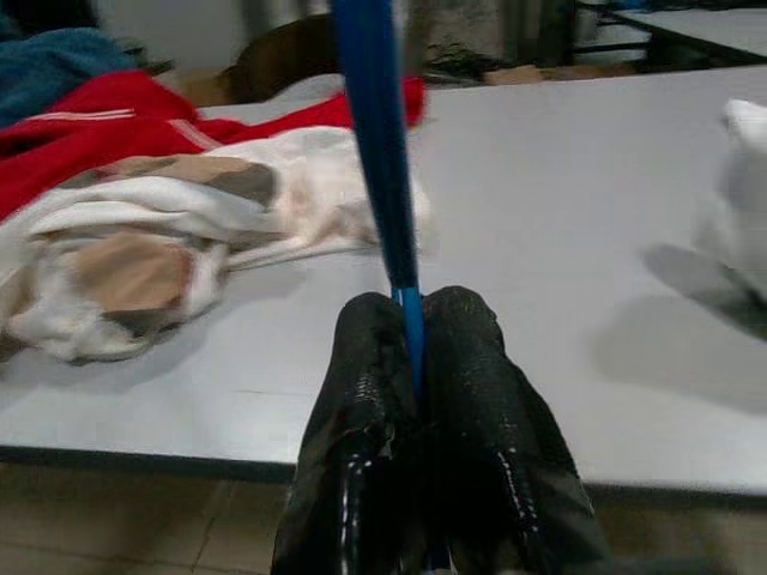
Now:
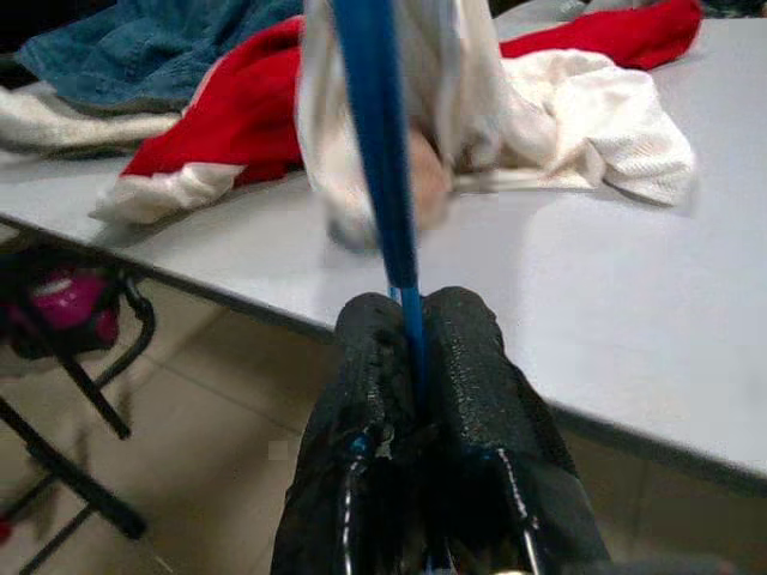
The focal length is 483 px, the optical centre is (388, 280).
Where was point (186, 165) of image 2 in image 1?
out of view
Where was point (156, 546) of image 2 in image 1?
out of view
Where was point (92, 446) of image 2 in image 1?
out of view
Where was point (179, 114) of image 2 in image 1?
out of view
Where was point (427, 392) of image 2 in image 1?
on the gripper
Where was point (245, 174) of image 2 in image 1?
out of view
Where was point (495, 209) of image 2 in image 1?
[267, 283]
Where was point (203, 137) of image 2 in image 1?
out of view
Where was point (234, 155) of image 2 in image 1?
out of view
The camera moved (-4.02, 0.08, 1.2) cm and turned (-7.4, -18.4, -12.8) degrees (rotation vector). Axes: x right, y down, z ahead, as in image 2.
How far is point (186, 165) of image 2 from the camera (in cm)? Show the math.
In image 1: out of view, so can't triangulate
Depth by eye: about 37.8 cm
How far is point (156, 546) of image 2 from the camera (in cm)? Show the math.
In image 1: out of view, so can't triangulate
Depth by eye: about 81.4 cm
